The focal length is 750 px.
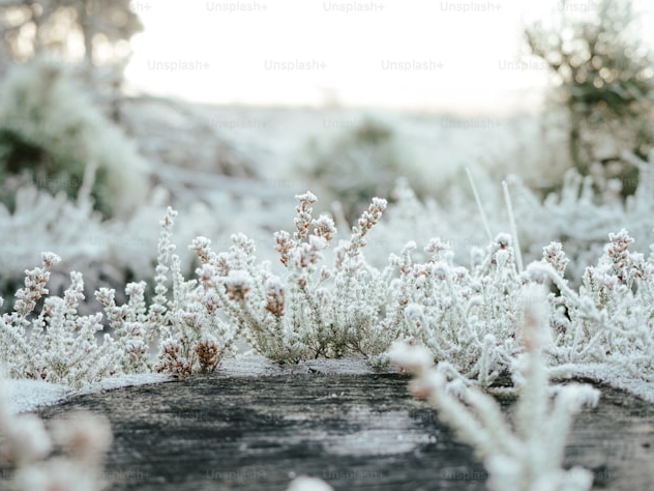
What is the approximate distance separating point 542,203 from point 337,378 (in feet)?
10.3

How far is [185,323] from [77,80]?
17.0 feet

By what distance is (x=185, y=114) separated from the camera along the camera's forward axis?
755 centimetres

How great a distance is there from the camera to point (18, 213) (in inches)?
198

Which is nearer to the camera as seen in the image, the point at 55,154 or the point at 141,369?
the point at 141,369

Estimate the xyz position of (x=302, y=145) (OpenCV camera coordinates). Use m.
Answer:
(-0.23, -0.93, 7.07)

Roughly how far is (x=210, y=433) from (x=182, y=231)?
11.7ft

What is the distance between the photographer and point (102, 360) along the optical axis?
7.71ft

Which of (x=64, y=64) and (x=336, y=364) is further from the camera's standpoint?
(x=64, y=64)

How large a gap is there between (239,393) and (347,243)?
62 cm

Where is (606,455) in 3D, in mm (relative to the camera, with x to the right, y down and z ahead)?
(570, 426, 1507)

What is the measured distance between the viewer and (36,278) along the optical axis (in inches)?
88.8

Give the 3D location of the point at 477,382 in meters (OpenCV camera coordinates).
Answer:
(0.39, 0.36, 1.95)

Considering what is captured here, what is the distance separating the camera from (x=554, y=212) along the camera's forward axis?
391 cm

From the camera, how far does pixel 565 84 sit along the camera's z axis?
478cm

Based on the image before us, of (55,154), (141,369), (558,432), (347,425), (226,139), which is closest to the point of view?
(558,432)

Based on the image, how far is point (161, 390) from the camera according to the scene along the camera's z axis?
6.65 feet

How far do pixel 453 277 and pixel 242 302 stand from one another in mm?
650

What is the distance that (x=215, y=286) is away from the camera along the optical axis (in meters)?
2.12

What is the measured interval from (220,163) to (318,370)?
7.22 m

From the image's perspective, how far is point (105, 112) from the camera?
7.93 meters

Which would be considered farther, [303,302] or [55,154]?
[55,154]

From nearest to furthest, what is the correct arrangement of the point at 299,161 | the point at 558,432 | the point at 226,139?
the point at 558,432 < the point at 299,161 < the point at 226,139
